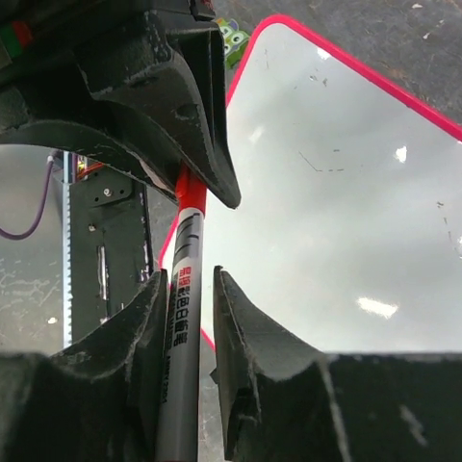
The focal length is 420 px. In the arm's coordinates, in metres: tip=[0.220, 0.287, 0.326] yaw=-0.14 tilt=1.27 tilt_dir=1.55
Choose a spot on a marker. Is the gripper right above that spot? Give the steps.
Marker: at (176, 438)
Going straight down, the gripper lands at: (191, 279)
Offset right in the picture ≈ 0.011 m (as if seen from straight overhead; perspective puts the point's pixel left of the landing spot)
Offset up in the picture ≈ -0.048 m
Picture right, in the arm's axes = (cos(yaw), sin(yaw)) = (cos(-0.14), sin(-0.14)) = (0.990, -0.140)
Picture up, in the arm's axes = (-sin(yaw), cos(yaw)) = (0.140, 0.990)
Move = offset right * picture right + offset up * picture up = 0.011 * (0.990, -0.140) + (-0.048) * (0.140, 0.990) = (0.004, -0.049) m
Goal = tip + move = (0.220, 0.287) + (0.004, -0.049) = (0.224, 0.238) m
Distance to move = sqrt(0.004^2 + (-0.049)^2) = 0.049 m
Lined up (within 0.02 m)? 0.049 >= 0.02, so no
